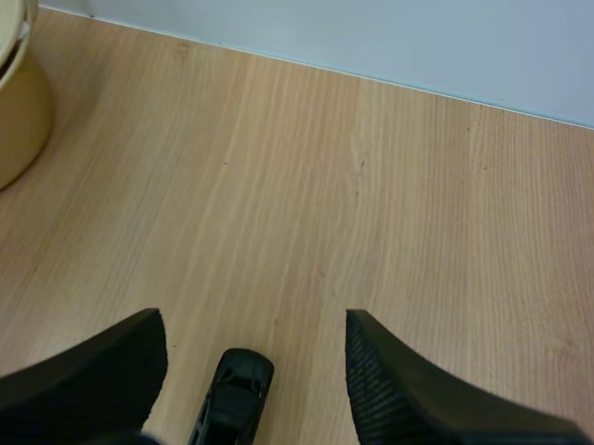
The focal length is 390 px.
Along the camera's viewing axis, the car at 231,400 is 7 inches out.
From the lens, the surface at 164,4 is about 10 inches away.
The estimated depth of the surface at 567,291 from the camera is 9 inches.
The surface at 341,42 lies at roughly 10 inches from the camera.
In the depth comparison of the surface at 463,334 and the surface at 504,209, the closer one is the surface at 463,334.
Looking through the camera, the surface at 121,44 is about 11 inches away.
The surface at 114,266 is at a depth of 8 inches.
